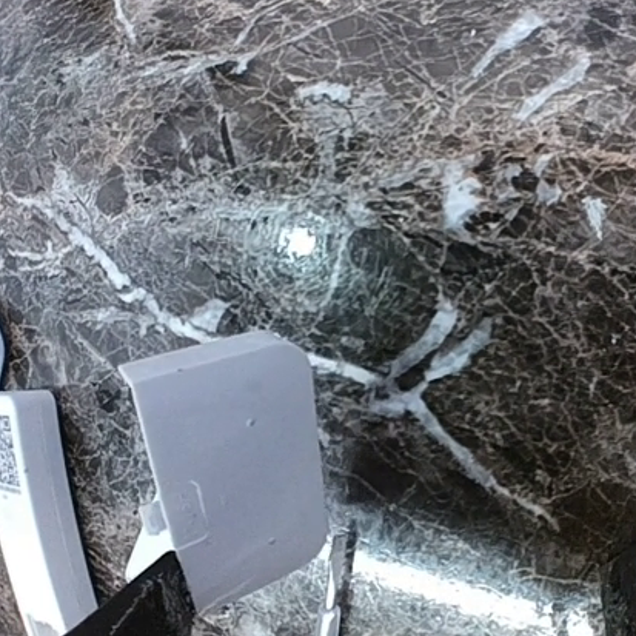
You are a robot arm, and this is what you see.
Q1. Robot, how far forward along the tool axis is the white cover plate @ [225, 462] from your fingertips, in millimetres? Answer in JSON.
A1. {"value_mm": 9}

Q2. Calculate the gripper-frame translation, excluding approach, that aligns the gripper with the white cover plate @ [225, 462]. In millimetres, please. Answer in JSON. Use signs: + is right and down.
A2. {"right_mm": -32, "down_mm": -23}

